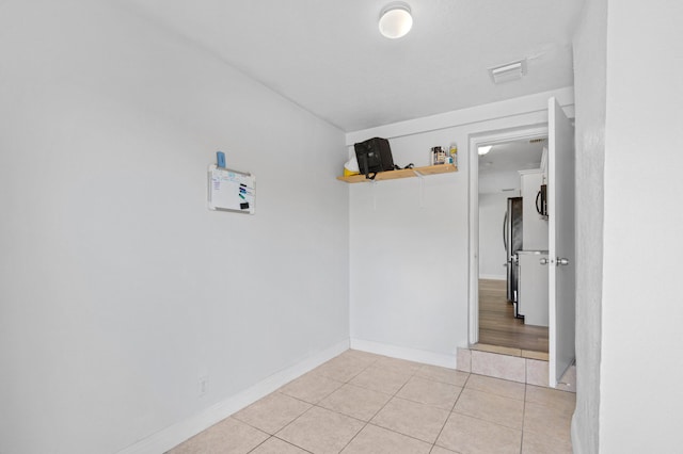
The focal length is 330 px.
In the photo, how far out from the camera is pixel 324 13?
176cm

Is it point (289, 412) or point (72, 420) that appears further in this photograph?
point (289, 412)

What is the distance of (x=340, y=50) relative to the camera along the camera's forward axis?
2100 millimetres

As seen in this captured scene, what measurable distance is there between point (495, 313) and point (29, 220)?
466 centimetres

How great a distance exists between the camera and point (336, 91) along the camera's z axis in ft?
8.73

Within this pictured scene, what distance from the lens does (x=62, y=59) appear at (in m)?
1.46

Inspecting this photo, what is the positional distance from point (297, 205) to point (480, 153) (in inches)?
122

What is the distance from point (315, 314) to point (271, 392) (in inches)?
30.3

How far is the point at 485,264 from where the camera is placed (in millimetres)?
8625

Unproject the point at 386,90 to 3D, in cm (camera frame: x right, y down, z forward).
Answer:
(37, -111, 266)

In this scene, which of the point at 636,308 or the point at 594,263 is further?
the point at 594,263

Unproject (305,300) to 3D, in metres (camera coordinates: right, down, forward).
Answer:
(-0.32, 0.66, 2.94)

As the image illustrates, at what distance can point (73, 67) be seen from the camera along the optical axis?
1.49 m

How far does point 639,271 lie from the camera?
1131 mm

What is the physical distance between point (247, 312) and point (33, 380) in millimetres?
1171

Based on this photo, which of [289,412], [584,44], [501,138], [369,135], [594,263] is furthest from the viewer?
[369,135]

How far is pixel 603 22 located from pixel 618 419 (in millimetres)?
1470

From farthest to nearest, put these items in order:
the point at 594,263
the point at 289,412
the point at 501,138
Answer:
1. the point at 501,138
2. the point at 289,412
3. the point at 594,263

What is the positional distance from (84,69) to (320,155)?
6.44ft

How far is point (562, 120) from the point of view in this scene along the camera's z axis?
7.09 feet

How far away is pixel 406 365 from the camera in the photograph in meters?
3.11

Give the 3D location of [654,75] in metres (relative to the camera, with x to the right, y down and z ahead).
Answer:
(1.06, -0.52, 1.11)
